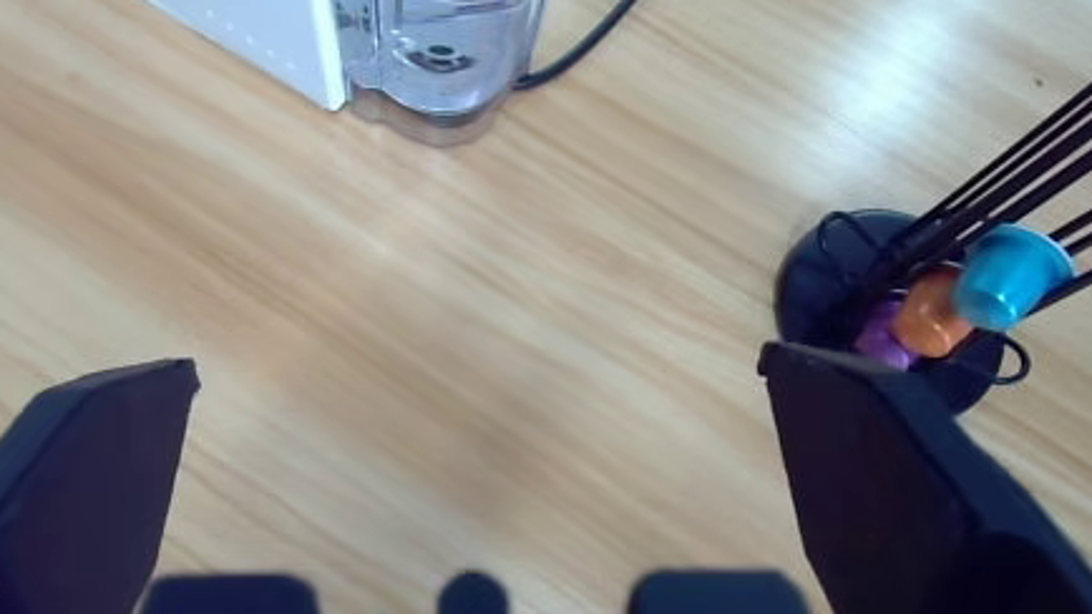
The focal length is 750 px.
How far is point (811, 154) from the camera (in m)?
0.39
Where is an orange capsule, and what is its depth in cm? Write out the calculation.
Pixel: (927, 323)
Endpoints: (912, 285), (960, 339)
Apparent span = √((960 − 912)² + (339 − 285)²) = 72 px
Physical span ≈ 2.8 cm
Distance = focal length × physical span ÷ apparent span = 750 × 2.8 ÷ 72 = 29.2 cm
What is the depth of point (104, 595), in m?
0.10
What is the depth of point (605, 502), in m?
0.33
